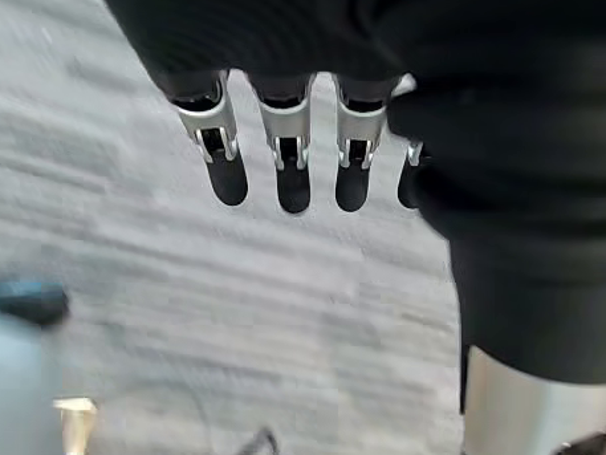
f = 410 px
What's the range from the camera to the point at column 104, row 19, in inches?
25.0 inches
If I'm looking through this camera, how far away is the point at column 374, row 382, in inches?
23.3 inches
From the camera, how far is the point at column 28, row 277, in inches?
21.6 inches
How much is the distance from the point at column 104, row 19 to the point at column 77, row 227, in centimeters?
28.7 centimeters
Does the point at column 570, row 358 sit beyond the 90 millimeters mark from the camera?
No
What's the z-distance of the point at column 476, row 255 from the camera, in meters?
0.062 meters
